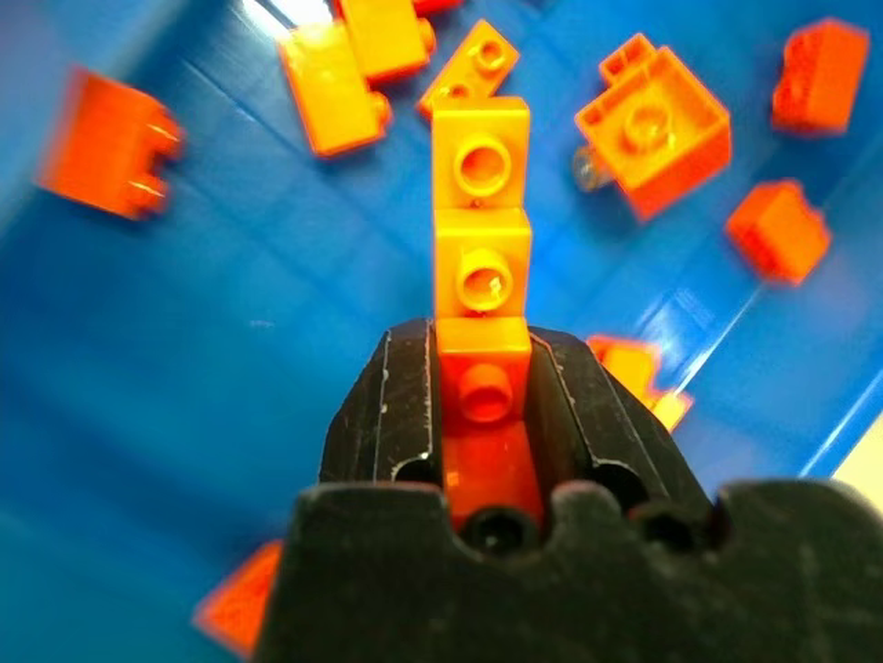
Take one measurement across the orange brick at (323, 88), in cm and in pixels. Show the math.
Real span ≈ 2.0 cm
Edge pixels: (294, 98), (362, 76)
Apparent span = √((362 - 294)² + (98 - 76)²) = 71 px
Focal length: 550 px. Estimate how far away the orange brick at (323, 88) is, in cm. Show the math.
Depth = focal length × real span / apparent span = 550 × 2.0 / 71 = 15.5 cm
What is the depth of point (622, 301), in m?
0.189
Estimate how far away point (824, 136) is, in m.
0.197
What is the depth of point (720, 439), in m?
0.185
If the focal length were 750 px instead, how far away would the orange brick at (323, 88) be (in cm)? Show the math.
Depth = focal length × real span / apparent span = 750 × 2.0 / 71 = 21.1 cm
